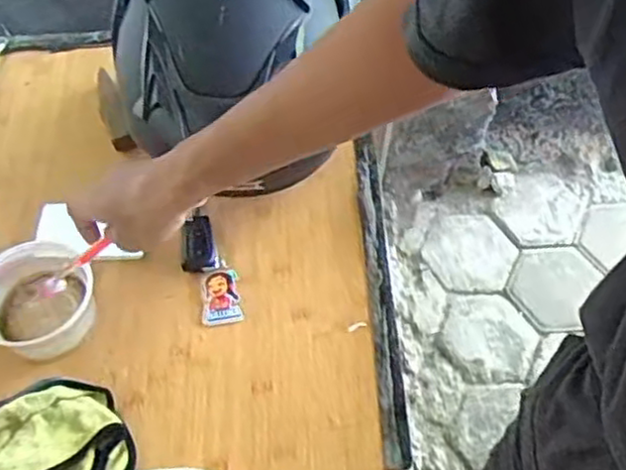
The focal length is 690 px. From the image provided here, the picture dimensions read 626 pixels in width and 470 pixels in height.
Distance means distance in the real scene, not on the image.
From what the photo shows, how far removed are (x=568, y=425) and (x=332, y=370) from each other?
25.8cm

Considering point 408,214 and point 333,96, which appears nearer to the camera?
point 333,96

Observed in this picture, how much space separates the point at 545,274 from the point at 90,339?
1.088 metres

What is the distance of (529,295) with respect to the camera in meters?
1.466

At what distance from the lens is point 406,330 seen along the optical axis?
1.443 meters

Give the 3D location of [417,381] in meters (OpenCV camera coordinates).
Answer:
(0.211, 0.295, 1.391)

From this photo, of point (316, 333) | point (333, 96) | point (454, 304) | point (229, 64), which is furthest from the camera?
point (454, 304)

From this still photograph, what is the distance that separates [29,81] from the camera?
875 mm

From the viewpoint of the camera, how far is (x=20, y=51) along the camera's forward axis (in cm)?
89.6

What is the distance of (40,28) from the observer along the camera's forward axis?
1220 mm

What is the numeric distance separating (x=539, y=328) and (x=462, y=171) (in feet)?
1.341

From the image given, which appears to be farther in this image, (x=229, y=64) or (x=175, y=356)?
(x=175, y=356)

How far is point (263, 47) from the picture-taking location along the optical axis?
1.917 feet

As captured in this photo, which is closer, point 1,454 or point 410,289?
point 1,454

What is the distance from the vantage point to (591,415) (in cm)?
43.6

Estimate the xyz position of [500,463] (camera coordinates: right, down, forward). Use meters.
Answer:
(0.167, 0.203, 0.613)

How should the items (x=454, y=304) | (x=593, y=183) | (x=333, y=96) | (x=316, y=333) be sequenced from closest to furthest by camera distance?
1. (x=333, y=96)
2. (x=316, y=333)
3. (x=454, y=304)
4. (x=593, y=183)

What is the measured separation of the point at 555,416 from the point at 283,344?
28.9 cm

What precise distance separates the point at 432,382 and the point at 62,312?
875mm

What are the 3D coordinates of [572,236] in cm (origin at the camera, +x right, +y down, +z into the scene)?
(58.5, 0.3, 155.9)

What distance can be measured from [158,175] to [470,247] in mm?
1149

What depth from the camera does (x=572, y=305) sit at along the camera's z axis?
4.690 feet

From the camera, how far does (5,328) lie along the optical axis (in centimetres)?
69.3
